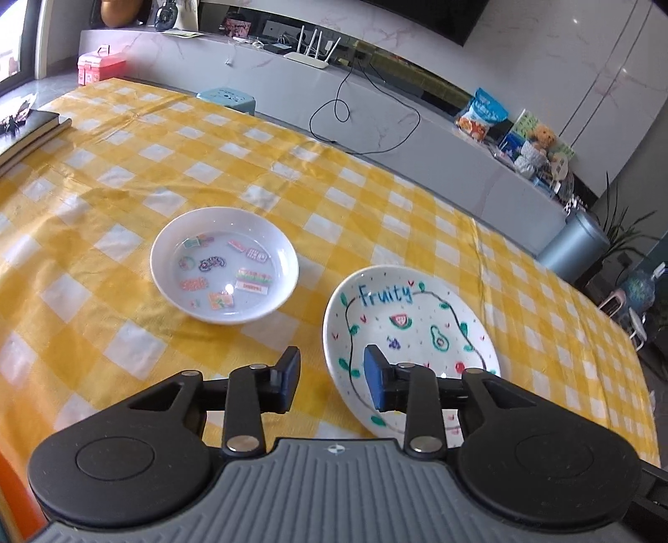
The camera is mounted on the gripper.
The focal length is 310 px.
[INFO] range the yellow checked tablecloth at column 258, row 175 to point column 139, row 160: 12.0 centimeters.
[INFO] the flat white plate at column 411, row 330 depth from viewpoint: 21.6 centimeters.
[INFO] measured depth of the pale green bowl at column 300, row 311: No pale green bowl visible.
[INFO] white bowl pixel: column 224, row 265
